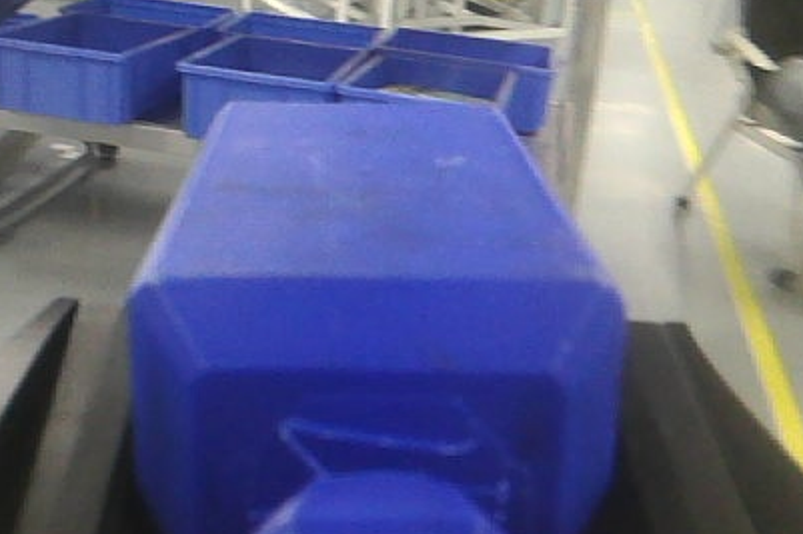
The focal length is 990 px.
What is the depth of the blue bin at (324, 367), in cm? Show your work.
True size ≈ 4.3 cm
Edge pixels: (133, 375), (621, 356)
Apparent size = √((621 - 133)² + (375 - 356)²) = 488 px
Depth = focal length × true size / apparent size = 990 × 4.3 / 488 = 8.7 cm
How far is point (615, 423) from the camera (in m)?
0.09
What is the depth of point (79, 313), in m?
0.11
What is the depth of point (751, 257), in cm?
279.5
